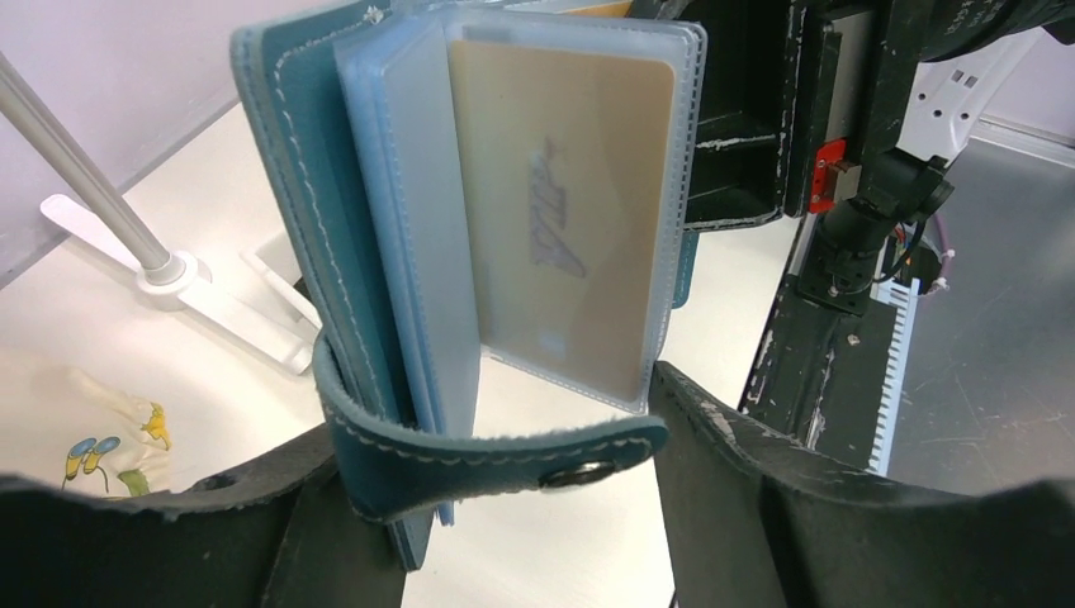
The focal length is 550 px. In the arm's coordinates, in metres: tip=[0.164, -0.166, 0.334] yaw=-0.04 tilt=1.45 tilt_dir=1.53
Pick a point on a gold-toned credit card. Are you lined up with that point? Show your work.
Gold-toned credit card: pixel (562, 110)
Spot straight below the gripper: (539, 378)
Error right in the image ≈ 0.005 m
Error up in the image ≈ 0.027 m
Image right, in the arm's axes = (cos(yaw), sin(yaw)) = (cos(-0.04), sin(-0.04)) = (0.999, -0.040)
Image up, in the arm's axes = (-sin(yaw), cos(yaw)) = (0.040, 0.999)
Move = error right * image right + error up * image up = 0.005 * (0.999, -0.040) + 0.027 * (0.040, 0.999) = (0.006, 0.027) m
New position = tip + move = (0.164, -0.166) + (0.006, 0.027) = (0.170, -0.139) m
Length of the move = sqrt(0.006^2 + 0.027^2) = 0.028 m
Lined up (within 0.02 m)? 0.028 >= 0.02, so no
